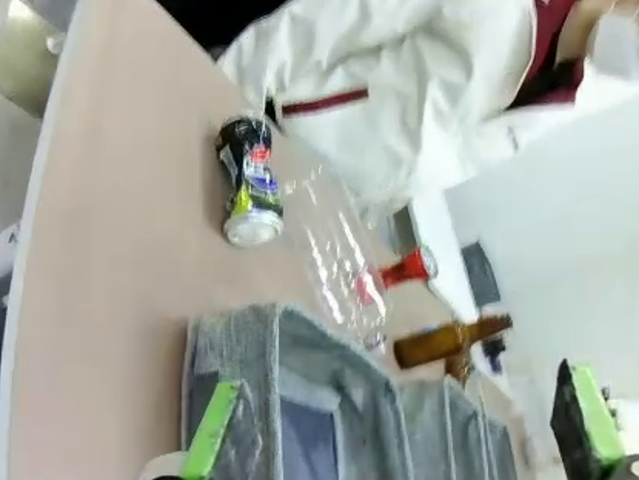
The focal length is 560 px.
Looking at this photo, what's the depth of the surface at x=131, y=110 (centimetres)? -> 45.0
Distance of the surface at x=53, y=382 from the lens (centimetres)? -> 28.8
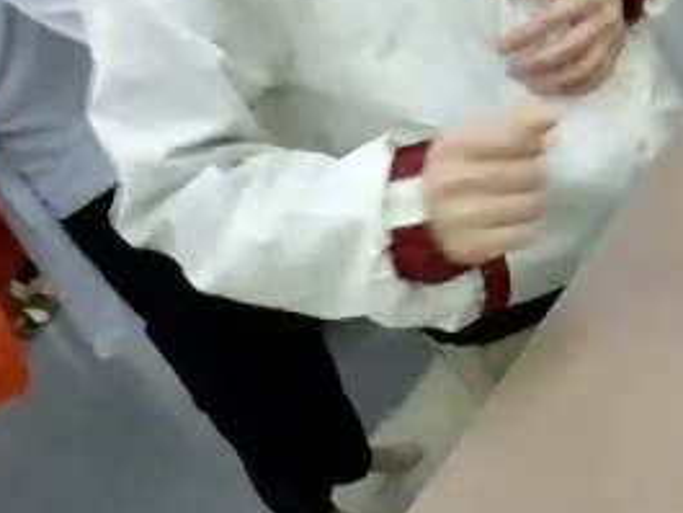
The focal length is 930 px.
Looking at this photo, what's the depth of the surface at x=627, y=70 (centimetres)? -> 75.9
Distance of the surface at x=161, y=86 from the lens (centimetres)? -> 63.3
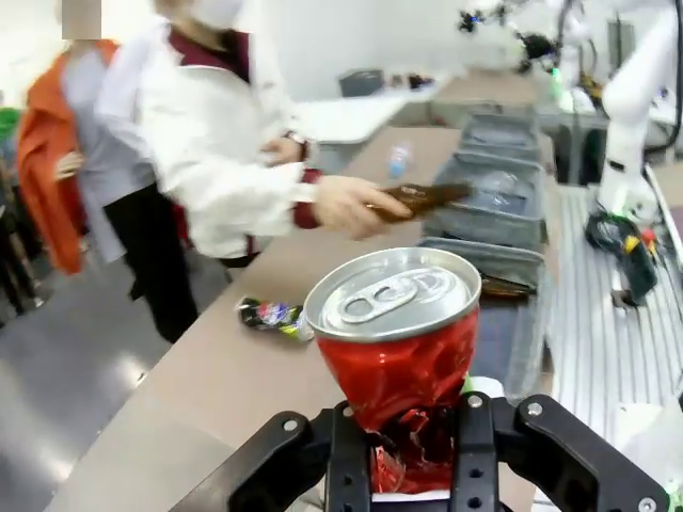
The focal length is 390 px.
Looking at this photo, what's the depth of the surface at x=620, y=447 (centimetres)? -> 43.9
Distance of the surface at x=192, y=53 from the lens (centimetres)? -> 72.2
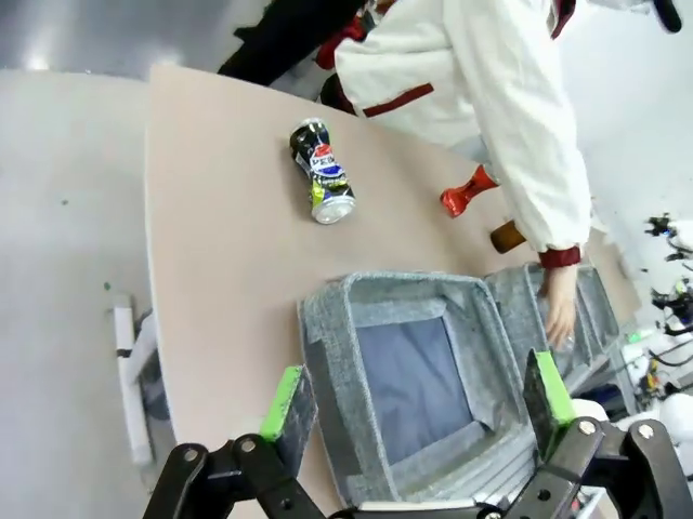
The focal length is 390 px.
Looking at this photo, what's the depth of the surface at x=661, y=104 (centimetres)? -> 247.8
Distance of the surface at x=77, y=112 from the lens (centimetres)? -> 111.1
